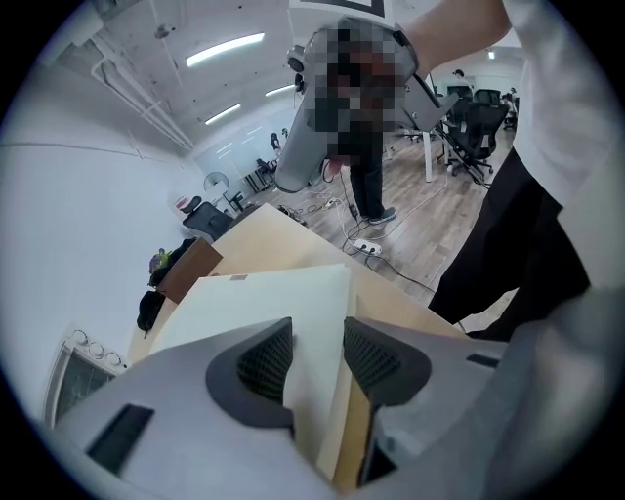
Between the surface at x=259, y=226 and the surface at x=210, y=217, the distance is 177.8 cm.
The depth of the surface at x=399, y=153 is 235.4 cm.
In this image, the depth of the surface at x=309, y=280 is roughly 13.5 cm.
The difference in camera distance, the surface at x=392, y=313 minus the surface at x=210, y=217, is -158.1 cm.
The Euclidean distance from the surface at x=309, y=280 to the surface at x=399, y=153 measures 334.7 cm.
